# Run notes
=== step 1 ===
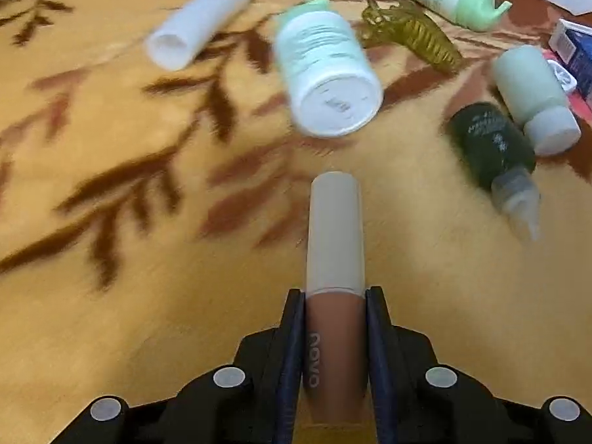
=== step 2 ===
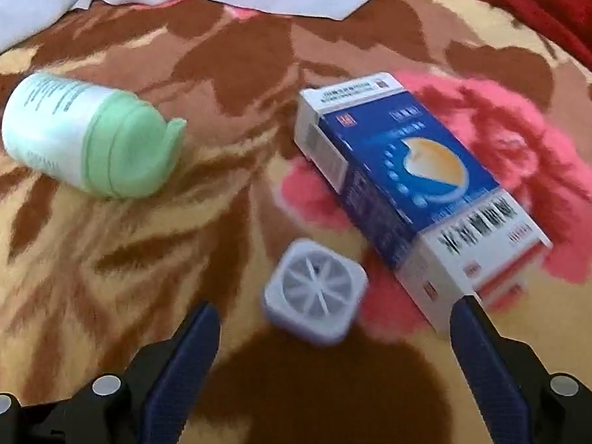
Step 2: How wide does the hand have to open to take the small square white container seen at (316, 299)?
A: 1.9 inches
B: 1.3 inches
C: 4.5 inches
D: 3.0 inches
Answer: B
